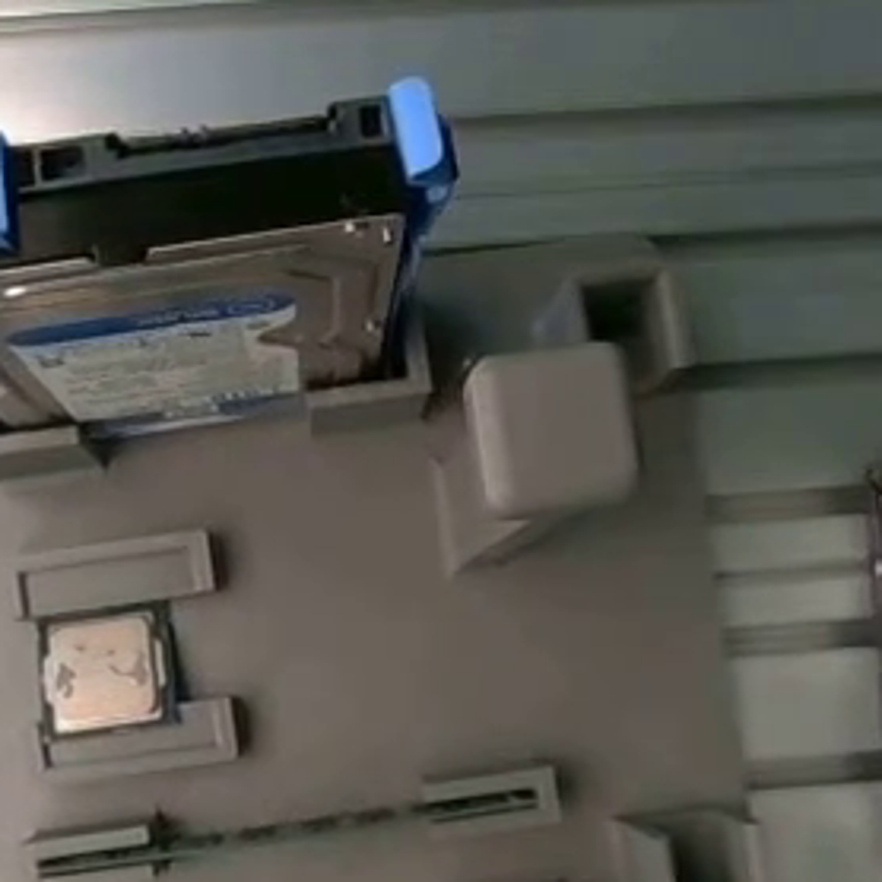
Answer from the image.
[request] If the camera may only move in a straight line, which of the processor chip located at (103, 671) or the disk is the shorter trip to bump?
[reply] the disk
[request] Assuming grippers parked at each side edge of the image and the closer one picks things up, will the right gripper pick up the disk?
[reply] no
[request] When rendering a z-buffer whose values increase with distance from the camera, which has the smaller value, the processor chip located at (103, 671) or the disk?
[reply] the disk
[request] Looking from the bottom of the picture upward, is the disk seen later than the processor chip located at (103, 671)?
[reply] yes
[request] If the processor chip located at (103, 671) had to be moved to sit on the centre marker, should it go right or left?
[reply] right
